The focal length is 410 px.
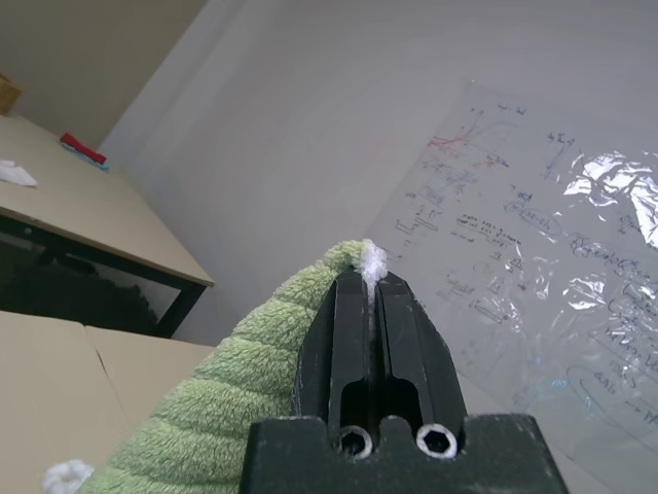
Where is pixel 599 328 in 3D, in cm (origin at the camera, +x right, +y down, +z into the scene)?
(73.5, 21.3, 105.1)

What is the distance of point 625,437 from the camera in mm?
955

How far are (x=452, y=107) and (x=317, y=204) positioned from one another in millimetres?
629

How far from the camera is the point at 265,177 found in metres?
1.811

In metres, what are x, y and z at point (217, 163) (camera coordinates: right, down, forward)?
(-0.520, -0.421, 1.980)

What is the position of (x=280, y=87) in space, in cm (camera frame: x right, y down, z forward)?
(-20.8, -78.1, 194.7)

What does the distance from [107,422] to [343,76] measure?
1.632 m

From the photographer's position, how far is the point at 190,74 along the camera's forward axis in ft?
7.293

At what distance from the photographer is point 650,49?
1213mm

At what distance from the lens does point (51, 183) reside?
4.136 ft

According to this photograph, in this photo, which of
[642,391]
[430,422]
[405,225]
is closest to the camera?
[430,422]

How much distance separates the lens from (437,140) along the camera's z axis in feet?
4.791

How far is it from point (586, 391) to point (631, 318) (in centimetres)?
22.3

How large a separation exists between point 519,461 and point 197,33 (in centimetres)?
250.3

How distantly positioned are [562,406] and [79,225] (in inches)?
55.08

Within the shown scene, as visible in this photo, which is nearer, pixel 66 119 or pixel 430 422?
pixel 430 422

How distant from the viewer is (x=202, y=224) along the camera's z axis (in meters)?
1.898

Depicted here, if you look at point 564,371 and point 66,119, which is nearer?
point 564,371

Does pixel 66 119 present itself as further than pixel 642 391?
Yes

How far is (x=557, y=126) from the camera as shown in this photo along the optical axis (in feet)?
4.170

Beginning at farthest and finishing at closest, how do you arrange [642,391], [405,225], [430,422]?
1. [405,225]
2. [642,391]
3. [430,422]

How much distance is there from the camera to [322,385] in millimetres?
80

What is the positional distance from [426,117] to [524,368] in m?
0.940
